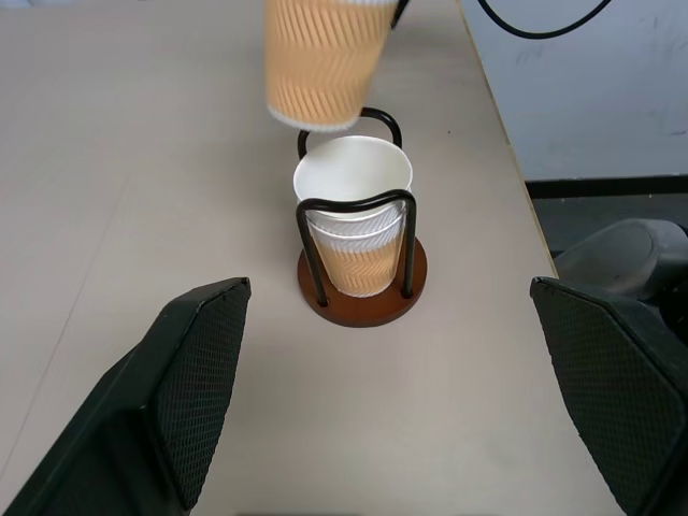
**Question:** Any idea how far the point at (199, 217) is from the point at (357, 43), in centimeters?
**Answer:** 23.4

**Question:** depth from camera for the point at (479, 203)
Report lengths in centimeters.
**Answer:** 36.6

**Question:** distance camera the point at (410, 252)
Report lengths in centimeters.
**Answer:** 27.5

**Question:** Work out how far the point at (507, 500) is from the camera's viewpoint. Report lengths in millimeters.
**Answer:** 247

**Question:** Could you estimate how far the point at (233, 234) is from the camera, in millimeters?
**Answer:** 362

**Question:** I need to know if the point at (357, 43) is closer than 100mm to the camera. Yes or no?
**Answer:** no

